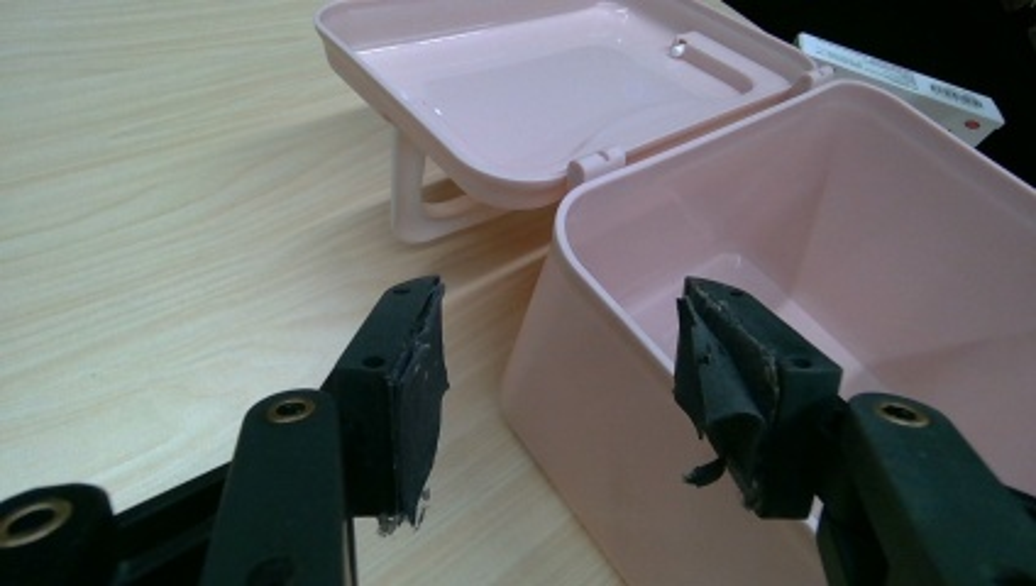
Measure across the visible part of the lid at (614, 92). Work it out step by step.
Physical size ≈ 19.9 cm
Opposite edges: (360, 92), (792, 92)
Apparent size = 792 − 360 = 432 px
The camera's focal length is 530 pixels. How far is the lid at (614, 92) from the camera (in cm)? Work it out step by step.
Depth = focal length × physical size ÷ apparent size = 530 × 19.9 ÷ 432 = 24.4 cm
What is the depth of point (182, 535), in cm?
6.5
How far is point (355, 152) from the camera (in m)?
0.337
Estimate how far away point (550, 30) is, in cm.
30.8
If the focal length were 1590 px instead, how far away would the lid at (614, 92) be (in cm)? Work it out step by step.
Depth = focal length × physical size ÷ apparent size = 1590 × 19.9 ÷ 432 = 73.2 cm
